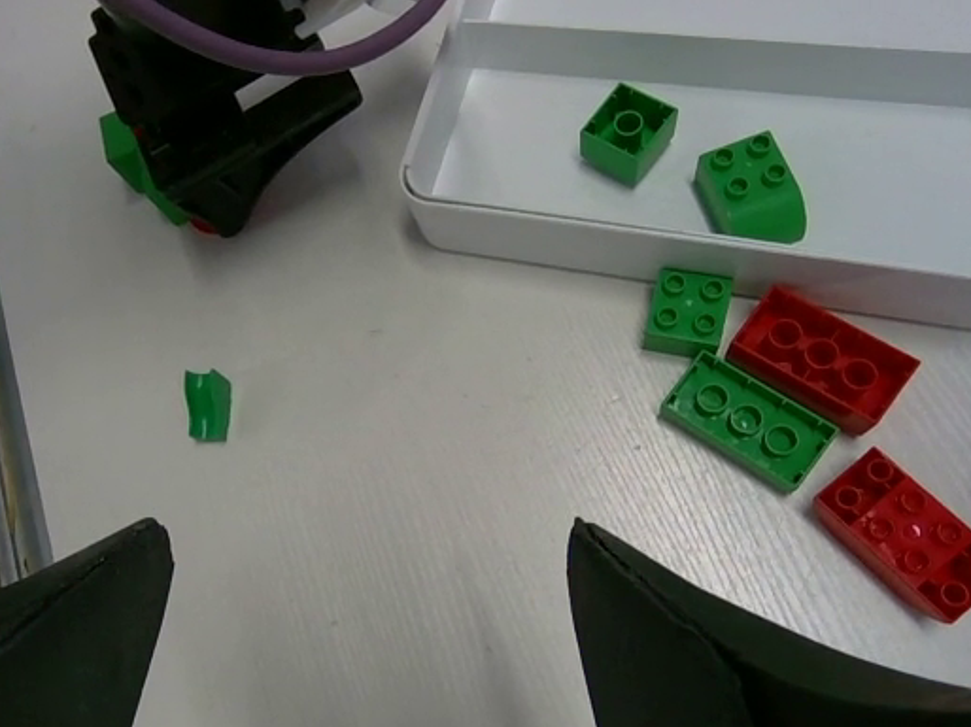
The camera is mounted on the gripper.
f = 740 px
If objects in the photo were listed from top to bottom, which of the green lego at (628, 135) or the green brick at (728, 408) would come later?
the green brick
After spinning the image half a turn, is the green brick at (728, 408) on the left-hand side?
yes
